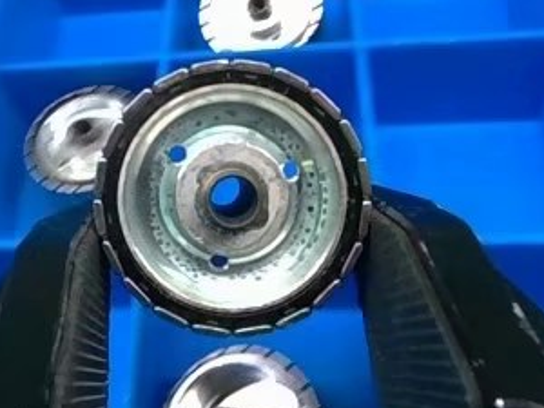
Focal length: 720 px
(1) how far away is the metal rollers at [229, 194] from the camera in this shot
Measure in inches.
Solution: 4.0
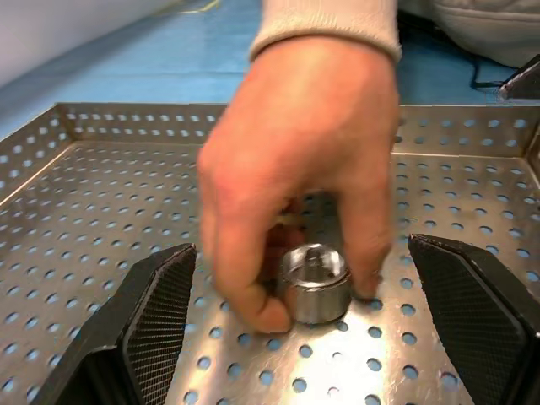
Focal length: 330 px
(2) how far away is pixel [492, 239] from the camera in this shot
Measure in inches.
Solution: 7.9
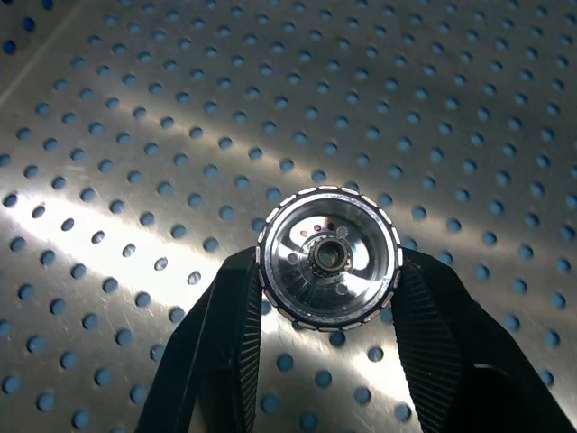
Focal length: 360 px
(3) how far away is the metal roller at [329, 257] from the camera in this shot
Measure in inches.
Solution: 3.6
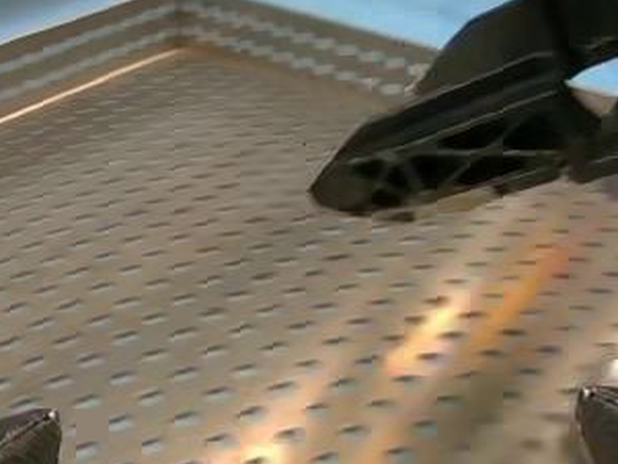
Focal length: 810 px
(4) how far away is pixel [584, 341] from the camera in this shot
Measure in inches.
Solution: 12.7
